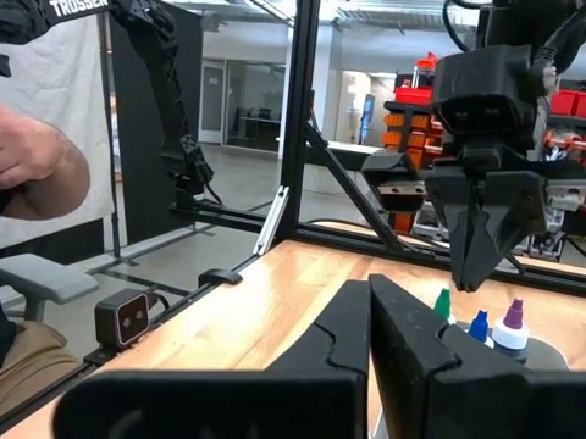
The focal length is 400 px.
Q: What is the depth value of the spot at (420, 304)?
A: 8.4 cm
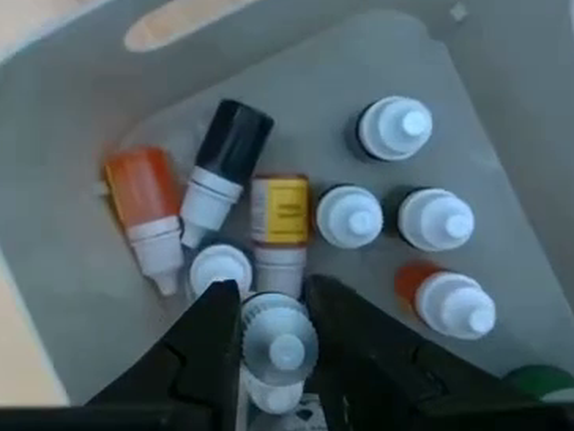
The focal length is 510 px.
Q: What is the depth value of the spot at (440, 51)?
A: 17.6 cm
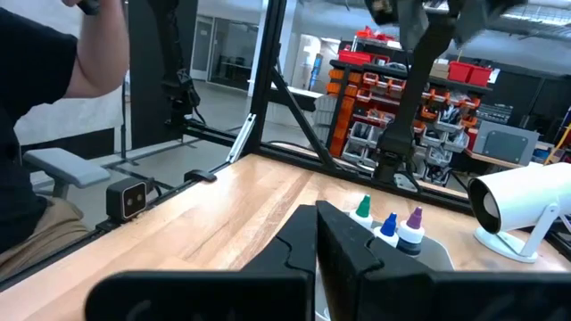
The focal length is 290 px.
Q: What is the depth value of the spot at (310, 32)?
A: 453.5 cm
